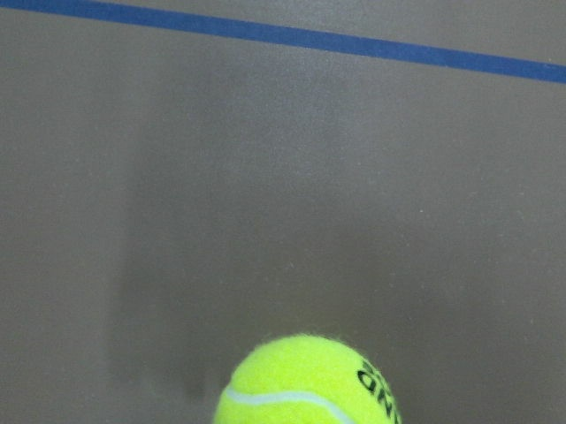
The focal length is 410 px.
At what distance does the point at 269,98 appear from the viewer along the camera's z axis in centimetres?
20.7

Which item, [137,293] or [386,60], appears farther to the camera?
[386,60]

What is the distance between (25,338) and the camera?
187 mm

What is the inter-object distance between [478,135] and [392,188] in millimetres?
54

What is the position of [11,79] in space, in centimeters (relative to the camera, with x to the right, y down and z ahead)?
(-13.6, -6.6, 20.3)

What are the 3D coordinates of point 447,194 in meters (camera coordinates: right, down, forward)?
(0.082, -0.008, 0.205)

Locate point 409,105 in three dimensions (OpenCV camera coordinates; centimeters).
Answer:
(6.5, -5.4, 21.0)

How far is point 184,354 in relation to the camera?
188 mm

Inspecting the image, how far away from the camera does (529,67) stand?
216 millimetres

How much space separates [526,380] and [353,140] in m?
0.143

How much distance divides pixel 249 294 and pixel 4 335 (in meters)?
0.114

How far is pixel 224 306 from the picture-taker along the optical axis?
19.2cm

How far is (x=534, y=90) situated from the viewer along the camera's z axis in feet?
0.704

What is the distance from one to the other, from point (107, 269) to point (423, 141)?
0.549 feet

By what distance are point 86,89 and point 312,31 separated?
119 mm

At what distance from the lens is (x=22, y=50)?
0.205 m

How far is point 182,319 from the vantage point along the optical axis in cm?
19.0

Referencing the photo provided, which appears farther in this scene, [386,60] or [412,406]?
[386,60]

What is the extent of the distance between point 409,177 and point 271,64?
0.091m

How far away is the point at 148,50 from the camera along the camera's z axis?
0.208m
